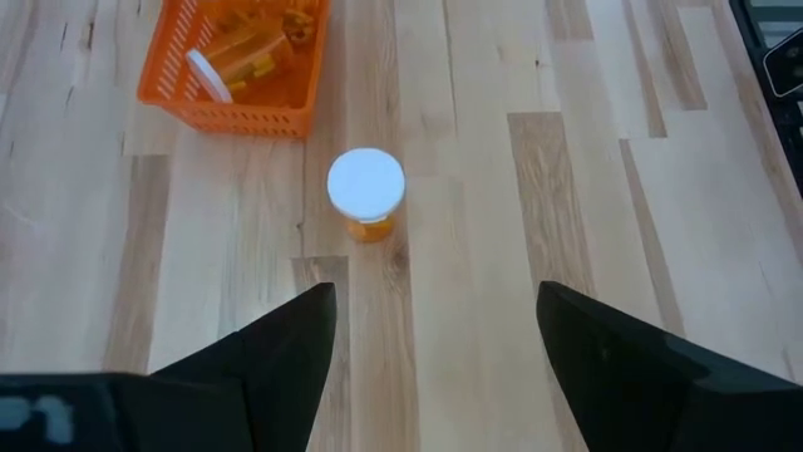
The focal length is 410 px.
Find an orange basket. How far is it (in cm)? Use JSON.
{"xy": [171, 89], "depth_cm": 28.6}
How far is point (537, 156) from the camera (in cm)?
32.5
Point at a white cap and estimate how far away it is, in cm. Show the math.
Pixel: (366, 173)
Edge pixels: (328, 185), (404, 185)
Size in the image = 404 − 328 = 76 px
Actual size ≈ 4.5 cm
Depth = focal length × actual size ÷ size in the image = 410 × 4.5 ÷ 76 = 24.3 cm
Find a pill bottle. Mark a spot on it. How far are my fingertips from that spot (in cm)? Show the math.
Where the fingertips would meet: at (442, 300), depth ≈ 11.0 cm
Pill bottle: at (246, 55), depth ≈ 31.0 cm
Ahead = object depth − fingertip depth = 31.0 − 11.0 = 20.0 cm
Right of the fingertips ≈ -13.1 cm
Down from the fingertips ≈ -15.2 cm
Total distance = √(ahead² + right² + down²) = √(20.0² + (-13.1)² + (-15.2)²) = 28.3 cm
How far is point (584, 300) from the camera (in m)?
0.092
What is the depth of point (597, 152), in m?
0.329
